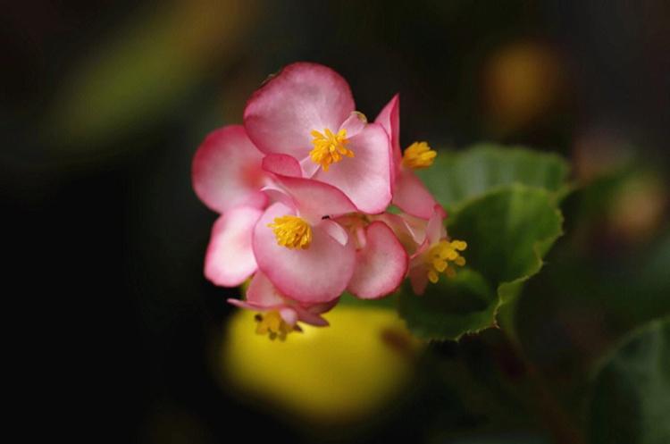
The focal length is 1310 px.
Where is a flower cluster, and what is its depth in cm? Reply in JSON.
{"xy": [318, 202], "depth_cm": 22.5}
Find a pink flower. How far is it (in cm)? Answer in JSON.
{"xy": [230, 198], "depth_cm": 24.4}
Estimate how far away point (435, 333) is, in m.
0.24
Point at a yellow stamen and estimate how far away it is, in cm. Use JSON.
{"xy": [291, 231], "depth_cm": 22.3}
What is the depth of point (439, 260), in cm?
22.7
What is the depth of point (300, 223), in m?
0.22
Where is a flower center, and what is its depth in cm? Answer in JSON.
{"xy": [329, 147], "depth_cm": 22.7}
